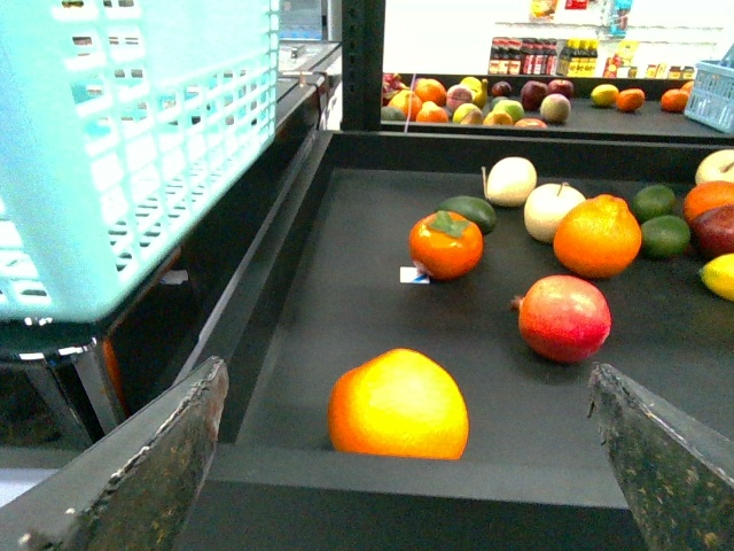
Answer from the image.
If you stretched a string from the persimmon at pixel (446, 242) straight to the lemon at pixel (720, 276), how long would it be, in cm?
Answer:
Best guess: 32.4 cm.
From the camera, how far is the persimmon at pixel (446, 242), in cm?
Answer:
Estimated at 54.8 cm.
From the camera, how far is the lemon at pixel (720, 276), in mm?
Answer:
Estimated at 533 mm.
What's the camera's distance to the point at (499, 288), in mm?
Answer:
About 567 mm from the camera.
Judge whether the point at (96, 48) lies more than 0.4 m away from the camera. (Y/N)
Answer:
N
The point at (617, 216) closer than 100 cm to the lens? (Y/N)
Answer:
Y
